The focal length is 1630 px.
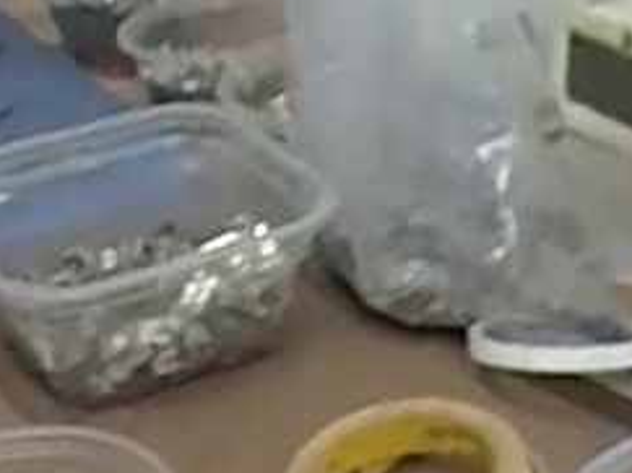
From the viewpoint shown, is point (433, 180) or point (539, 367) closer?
point (539, 367)

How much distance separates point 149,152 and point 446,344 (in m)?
0.19

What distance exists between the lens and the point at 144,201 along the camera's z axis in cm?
91.1

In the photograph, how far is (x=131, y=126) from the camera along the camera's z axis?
2.745ft

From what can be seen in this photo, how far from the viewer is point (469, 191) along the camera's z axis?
2.610 feet

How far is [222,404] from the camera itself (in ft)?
2.54

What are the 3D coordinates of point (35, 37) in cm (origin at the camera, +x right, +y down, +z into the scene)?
(-19.4, -13.7, 114.1)

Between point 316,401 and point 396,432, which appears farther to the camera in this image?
point 316,401

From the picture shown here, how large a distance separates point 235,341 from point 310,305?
0.05 m

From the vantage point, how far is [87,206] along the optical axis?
2.967 ft

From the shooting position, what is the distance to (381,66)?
88.1 centimetres

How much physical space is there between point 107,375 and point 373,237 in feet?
0.48

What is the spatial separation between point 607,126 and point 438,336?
306 mm

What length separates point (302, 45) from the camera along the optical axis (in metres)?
0.86

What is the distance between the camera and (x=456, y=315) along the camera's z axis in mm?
778

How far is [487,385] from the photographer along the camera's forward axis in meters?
0.76

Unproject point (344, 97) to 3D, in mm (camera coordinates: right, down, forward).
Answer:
(15, -74, 880)

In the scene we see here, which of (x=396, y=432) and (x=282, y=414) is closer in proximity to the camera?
(x=396, y=432)

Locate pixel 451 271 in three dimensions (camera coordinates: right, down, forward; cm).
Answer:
(6.6, 1.7, 79.6)

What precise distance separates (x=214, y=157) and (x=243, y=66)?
0.354 feet

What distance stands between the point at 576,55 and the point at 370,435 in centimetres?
38.3
